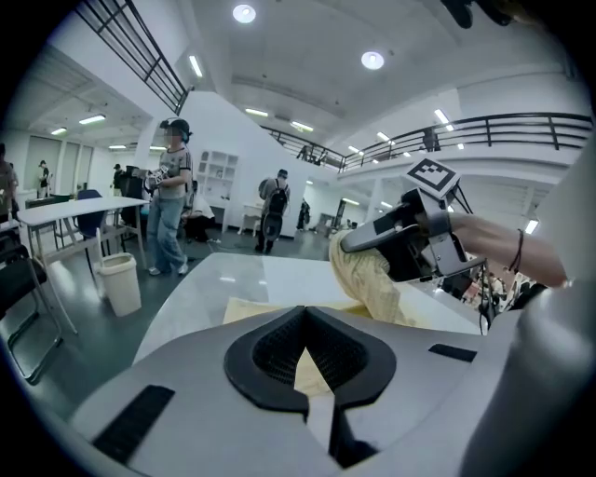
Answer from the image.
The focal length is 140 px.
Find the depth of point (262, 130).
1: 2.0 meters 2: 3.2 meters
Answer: 2: 3.2 meters
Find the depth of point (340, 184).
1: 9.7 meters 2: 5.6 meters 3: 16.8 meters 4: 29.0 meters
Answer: 2: 5.6 meters
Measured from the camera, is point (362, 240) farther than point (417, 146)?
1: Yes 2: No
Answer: 2: No
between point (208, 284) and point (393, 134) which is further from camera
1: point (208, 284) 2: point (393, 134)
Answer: 2: point (393, 134)
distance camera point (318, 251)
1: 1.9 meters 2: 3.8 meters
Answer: 2: 3.8 meters
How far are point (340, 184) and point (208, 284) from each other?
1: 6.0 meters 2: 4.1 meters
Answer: 1: 6.0 meters
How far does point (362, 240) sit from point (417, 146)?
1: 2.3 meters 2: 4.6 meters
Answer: 2: 4.6 meters
